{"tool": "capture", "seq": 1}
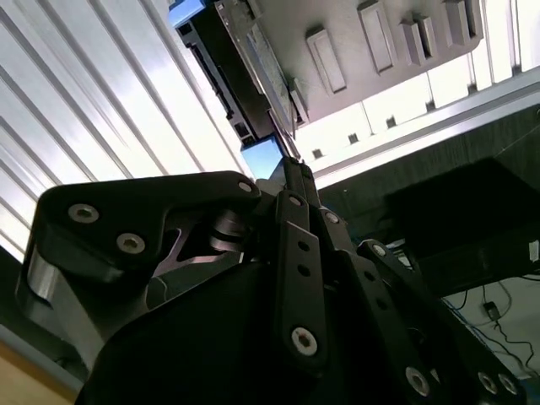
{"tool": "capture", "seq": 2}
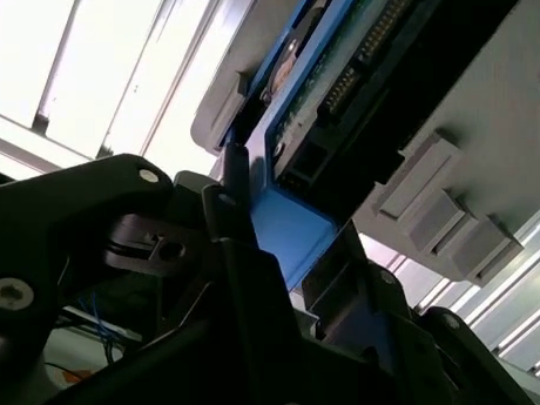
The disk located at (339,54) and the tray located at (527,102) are 19.0 centimeters apart.
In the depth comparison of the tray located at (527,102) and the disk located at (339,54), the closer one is the disk.
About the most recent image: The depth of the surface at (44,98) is 26.0 centimeters.
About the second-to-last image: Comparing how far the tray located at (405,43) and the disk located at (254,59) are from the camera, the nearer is the disk.
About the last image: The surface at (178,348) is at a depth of 7.4 centimeters.
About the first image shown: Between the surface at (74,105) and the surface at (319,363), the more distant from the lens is the surface at (74,105).
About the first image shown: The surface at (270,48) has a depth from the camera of 27.9 centimeters.
